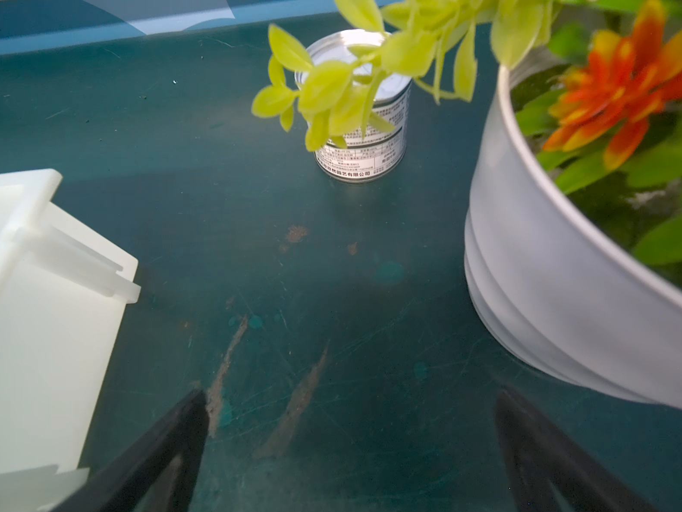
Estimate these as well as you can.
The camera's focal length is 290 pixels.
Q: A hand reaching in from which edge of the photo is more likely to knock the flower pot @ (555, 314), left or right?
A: right
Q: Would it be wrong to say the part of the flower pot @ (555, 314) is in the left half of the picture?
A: yes
